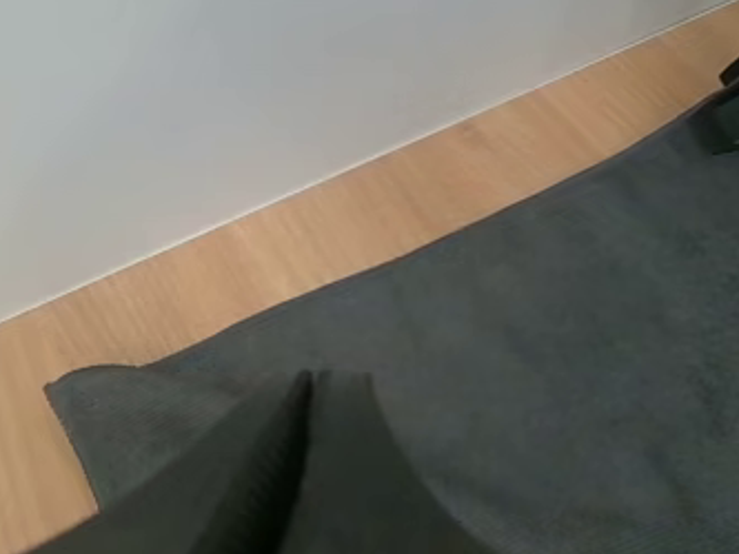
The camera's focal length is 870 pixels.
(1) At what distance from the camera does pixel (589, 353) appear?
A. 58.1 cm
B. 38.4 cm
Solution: B.
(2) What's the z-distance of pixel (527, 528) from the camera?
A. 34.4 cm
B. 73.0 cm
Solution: A.
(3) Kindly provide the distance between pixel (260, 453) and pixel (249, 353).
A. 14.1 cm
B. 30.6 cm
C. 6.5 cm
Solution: B.
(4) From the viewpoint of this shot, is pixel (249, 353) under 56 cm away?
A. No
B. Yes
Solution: B.
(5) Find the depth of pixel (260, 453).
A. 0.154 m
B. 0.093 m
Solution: B.
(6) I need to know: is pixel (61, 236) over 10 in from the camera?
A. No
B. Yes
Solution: B.
